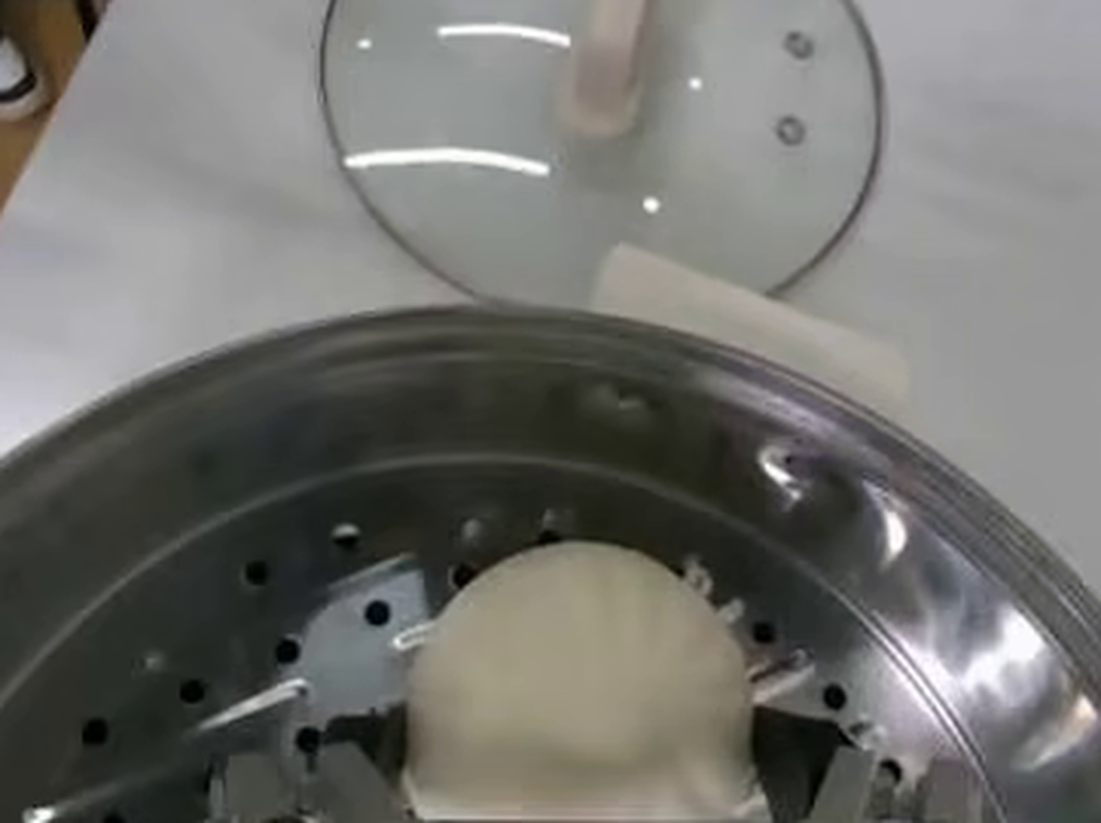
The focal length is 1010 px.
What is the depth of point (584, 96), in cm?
44.7
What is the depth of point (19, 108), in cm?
131.0
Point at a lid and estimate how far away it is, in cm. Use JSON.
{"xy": [599, 83], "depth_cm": 44.1}
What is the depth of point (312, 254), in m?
0.457
